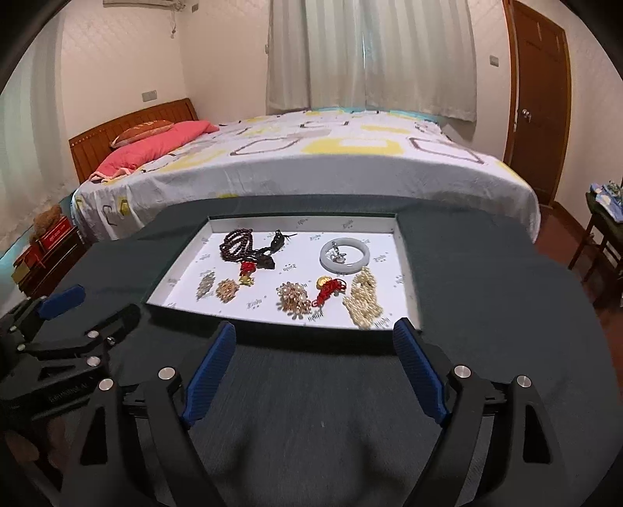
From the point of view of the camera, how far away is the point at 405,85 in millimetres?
1278

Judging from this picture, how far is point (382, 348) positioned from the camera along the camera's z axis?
217 millimetres

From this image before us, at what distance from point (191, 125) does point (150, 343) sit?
1601 millimetres

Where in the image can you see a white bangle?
(344, 256)

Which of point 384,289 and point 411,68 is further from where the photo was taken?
point 411,68

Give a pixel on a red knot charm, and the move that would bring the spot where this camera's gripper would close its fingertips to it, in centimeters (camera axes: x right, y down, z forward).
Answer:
(328, 289), offset (1.5, -0.5, 14.6)

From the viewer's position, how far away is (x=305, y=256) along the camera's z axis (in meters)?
0.338

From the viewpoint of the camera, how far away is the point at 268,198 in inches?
21.11

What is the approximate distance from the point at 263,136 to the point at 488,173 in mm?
822

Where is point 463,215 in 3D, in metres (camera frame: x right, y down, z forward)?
(0.312, -0.096, 0.424)

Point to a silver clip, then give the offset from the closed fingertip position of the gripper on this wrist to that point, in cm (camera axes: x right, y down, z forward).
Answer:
(205, 285), offset (-15.2, -0.4, 17.6)

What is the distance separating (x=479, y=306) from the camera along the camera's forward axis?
0.241m

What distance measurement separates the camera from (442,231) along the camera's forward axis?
1.242 ft

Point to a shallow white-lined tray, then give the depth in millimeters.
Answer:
[403,265], 292 millimeters

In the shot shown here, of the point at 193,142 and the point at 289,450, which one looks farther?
the point at 193,142

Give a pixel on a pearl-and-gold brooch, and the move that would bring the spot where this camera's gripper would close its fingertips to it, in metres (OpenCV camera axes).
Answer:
(294, 298), offset (-0.024, 0.006, 0.142)

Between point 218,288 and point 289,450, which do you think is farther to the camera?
point 218,288

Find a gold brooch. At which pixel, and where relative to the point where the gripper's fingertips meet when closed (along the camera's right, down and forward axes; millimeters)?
[226,289], offset (-114, 0, 162)

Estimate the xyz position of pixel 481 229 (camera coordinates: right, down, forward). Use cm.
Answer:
(32.3, -6.2, 37.9)

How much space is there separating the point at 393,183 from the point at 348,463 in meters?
0.505

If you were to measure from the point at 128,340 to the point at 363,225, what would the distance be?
386 mm

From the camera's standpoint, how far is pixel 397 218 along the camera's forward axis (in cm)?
33.7

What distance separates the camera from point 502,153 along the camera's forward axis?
4.635 feet
